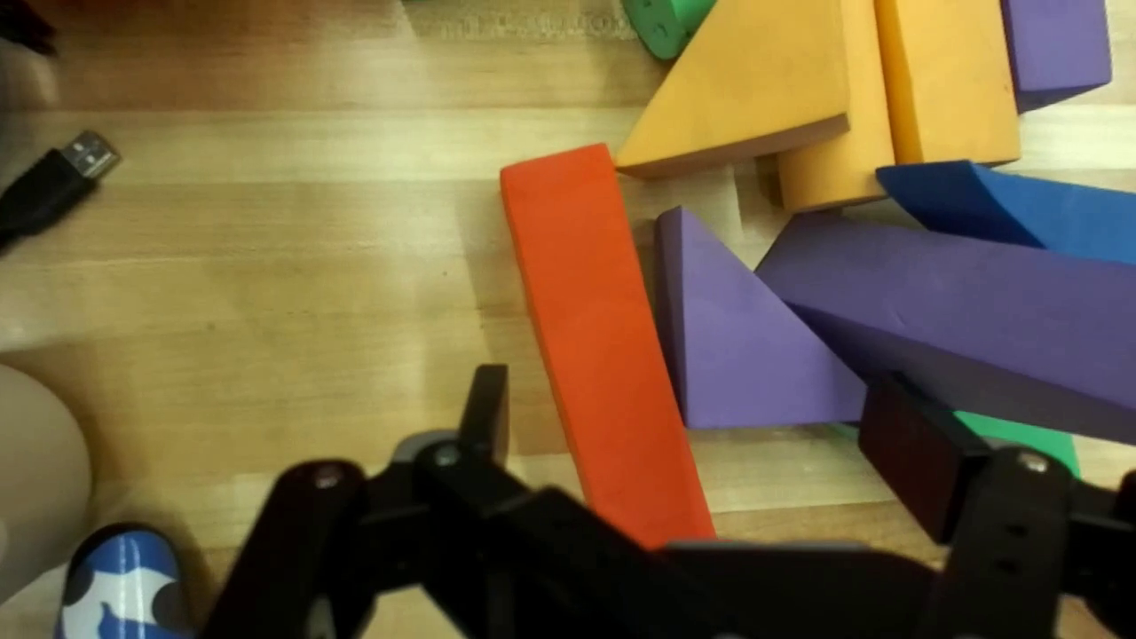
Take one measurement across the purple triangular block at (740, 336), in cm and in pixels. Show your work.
Physical span ≈ 4.8 cm
Endpoints: (677, 400), (778, 298)
Span in the image = √((778 - 677)² + (400 - 298)²) = 144 px
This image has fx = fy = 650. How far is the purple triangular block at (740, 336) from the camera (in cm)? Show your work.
Depth = focal length × physical span / span in the image = 650 × 4.8 / 144 = 21.7 cm
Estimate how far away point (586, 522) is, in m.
0.090
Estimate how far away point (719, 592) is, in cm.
8.4
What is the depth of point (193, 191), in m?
0.235
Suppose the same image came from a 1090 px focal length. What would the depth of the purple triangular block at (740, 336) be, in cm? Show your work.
Depth = focal length × physical span / span in the image = 1090 × 4.8 / 144 = 36.3 cm
